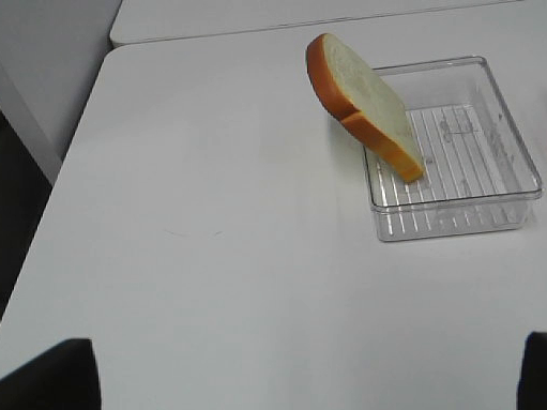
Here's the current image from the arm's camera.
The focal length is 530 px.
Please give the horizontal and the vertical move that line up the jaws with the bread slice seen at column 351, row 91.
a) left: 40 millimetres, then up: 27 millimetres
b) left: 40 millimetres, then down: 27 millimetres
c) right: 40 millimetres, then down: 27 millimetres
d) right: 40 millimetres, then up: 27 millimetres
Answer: d
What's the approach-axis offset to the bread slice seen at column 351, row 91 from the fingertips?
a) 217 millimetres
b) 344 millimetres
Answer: b
